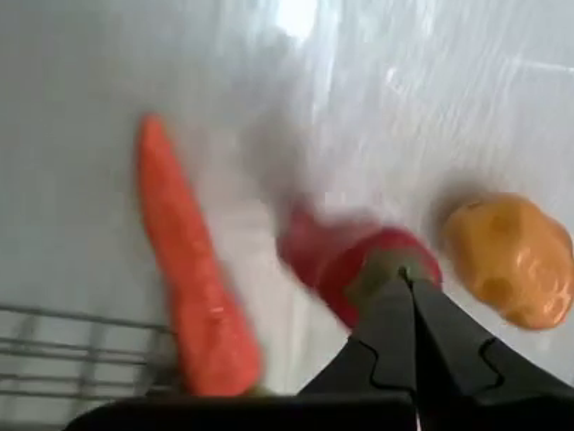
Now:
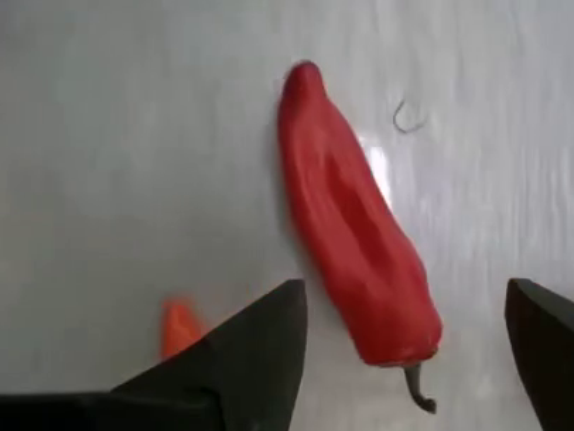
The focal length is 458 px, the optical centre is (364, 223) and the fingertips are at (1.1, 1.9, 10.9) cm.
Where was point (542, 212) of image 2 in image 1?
[483, 97]
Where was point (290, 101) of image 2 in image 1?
out of view
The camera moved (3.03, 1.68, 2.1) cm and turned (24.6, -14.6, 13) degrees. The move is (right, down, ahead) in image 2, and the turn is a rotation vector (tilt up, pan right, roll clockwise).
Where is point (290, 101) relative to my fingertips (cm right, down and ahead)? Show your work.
In image 1: out of view, so can't triangulate
Estimated depth ~ 20.3 cm
Right of the camera = (x - centre x) * depth / focal length = (290 - 364) * 20.3 / 458 = -3.3 cm
Down from the camera = (y - centre y) * depth / focal length = (101 - 223) * 20.3 / 458 = -5.4 cm
Offset = (right, down, depth) - fingertips = (-3.3, -5.4, 20.3) - (1.1, 1.9, 10.9) = (-4.4, -7.3, 9.4) cm
Would the fingertips close on that exact spot? no
